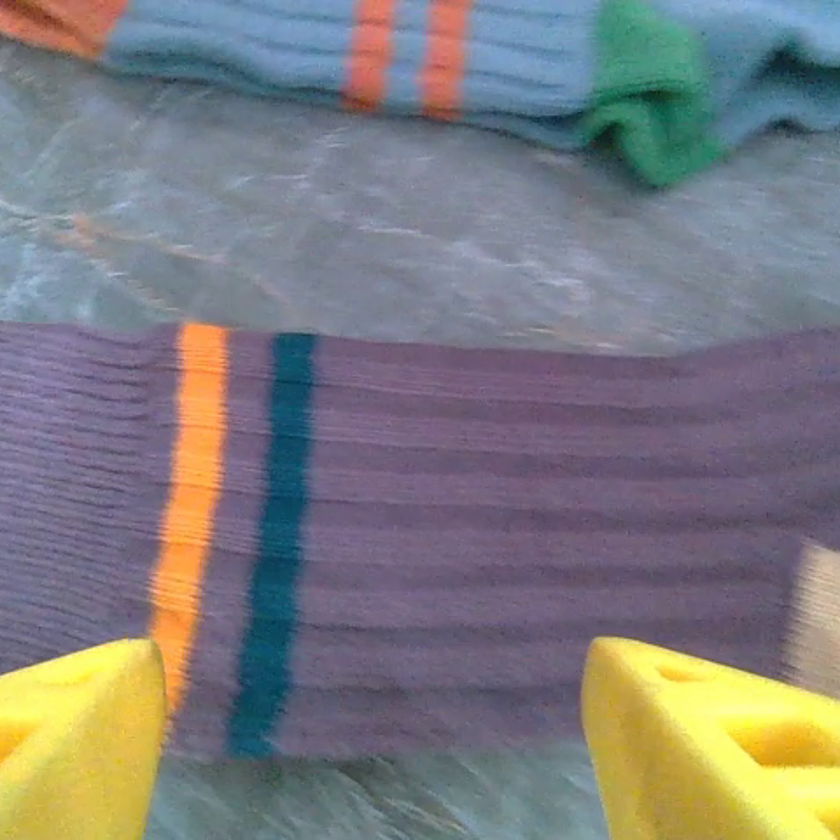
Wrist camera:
Work out how far left or right the dark purple striped sock @ (506, 527) is from the claw. Measure in cm. Roughly is fine. My estimate is 3 cm to the right.
What is the projected distance from the fingertips to the dark purple striped sock @ (506, 527) along the approach direction in cm? Roughly is fine. The dark purple striped sock @ (506, 527) is 5 cm ahead.
